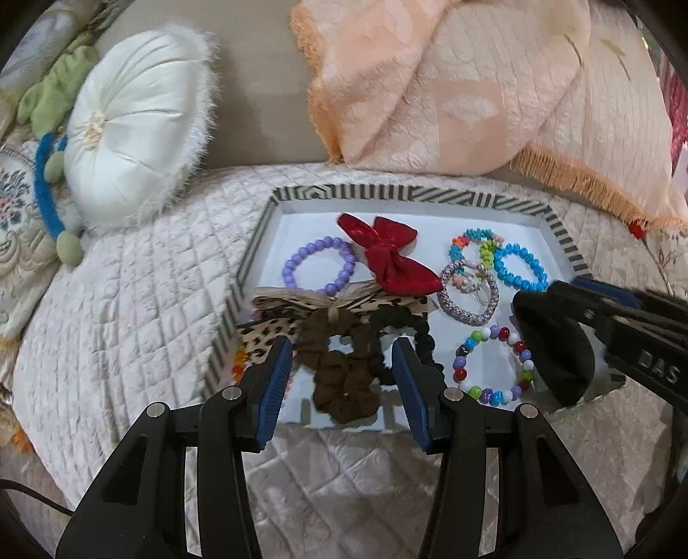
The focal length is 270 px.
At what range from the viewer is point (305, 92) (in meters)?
0.328

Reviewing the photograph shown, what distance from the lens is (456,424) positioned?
63mm

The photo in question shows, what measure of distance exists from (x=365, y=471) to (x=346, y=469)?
1.2 centimetres

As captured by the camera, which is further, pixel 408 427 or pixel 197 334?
pixel 197 334

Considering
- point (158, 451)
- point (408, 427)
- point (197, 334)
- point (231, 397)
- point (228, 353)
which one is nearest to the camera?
point (158, 451)

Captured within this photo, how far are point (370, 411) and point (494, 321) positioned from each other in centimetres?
13.0

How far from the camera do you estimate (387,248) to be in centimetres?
20.3

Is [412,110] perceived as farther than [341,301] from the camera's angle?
Yes

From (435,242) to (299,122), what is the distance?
0.962ft

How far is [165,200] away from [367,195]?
0.947 ft

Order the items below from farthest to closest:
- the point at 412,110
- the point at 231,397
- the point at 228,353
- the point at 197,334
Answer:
the point at 412,110 → the point at 197,334 → the point at 228,353 → the point at 231,397

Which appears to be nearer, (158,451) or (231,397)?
(158,451)

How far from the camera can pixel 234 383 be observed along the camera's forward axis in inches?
6.77

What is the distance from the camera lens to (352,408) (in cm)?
14.6

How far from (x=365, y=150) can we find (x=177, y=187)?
0.902 ft

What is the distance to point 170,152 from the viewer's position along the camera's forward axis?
27.6 centimetres

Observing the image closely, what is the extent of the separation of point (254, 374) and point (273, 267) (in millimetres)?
166

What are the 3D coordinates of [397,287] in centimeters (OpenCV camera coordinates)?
(4.0, 0.4, 18.4)

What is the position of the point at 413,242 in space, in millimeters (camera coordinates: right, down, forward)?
(72, -39, 254)

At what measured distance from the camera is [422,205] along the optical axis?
270mm

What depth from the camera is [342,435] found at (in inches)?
6.05

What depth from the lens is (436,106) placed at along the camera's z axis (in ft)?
0.927

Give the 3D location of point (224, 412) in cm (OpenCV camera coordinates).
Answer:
(-3.4, 3.9, 6.6)
